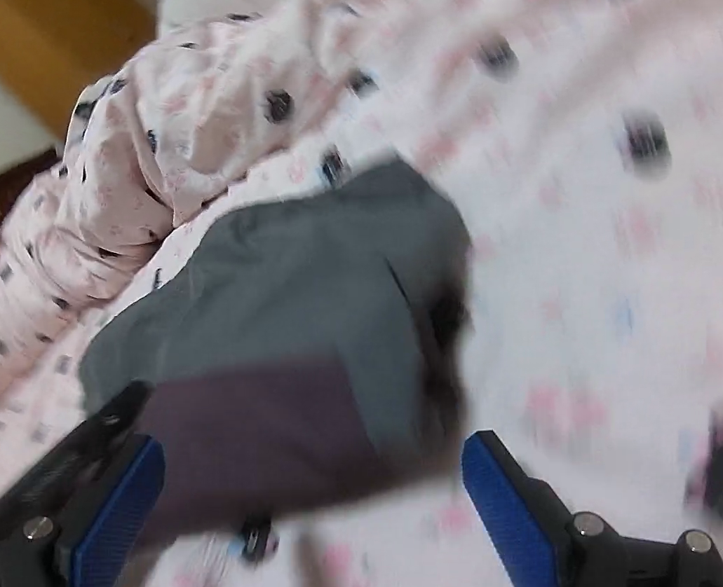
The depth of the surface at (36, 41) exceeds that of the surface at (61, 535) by 1095 mm.
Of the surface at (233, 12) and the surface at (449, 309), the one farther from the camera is the surface at (233, 12).
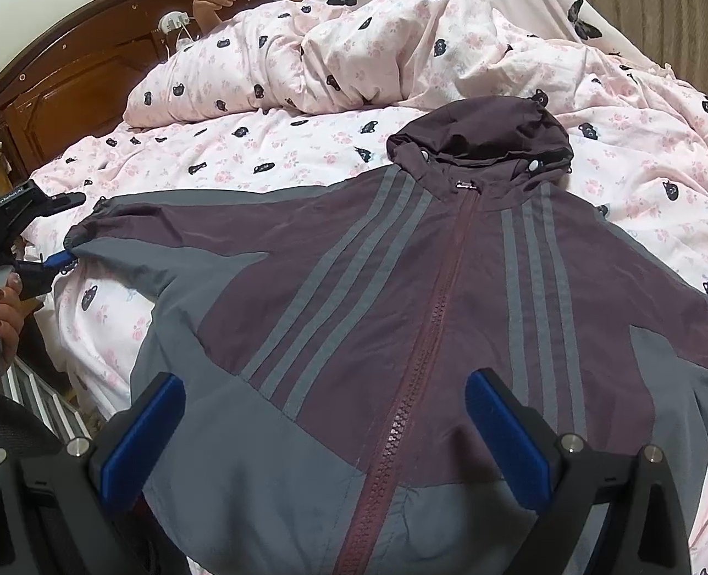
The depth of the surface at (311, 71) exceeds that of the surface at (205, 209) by 219 mm.
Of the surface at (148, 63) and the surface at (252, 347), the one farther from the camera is the surface at (148, 63).
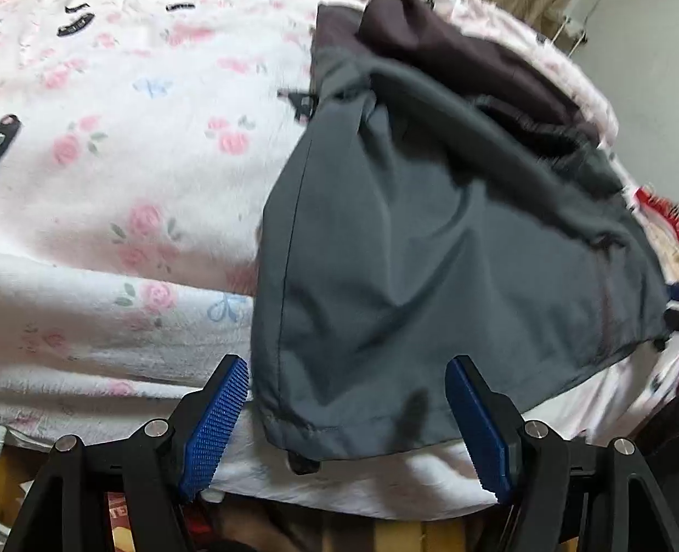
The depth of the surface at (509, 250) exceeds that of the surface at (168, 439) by 75 mm.
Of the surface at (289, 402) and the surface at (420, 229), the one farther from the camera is the surface at (420, 229).
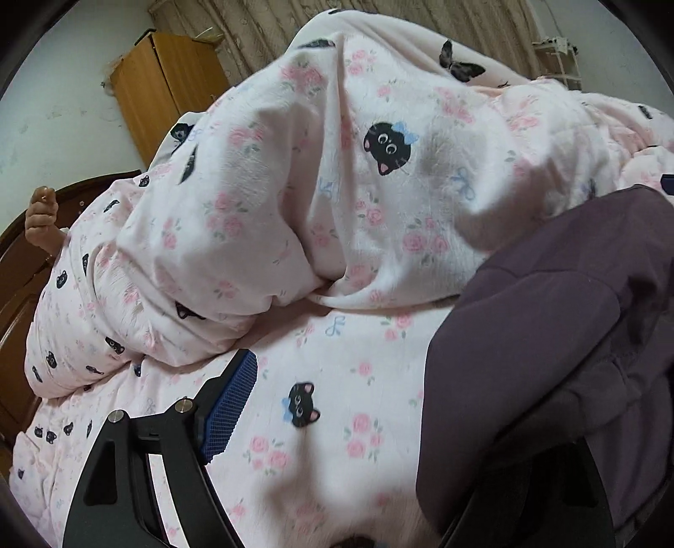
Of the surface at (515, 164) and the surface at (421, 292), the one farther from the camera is the surface at (421, 292).
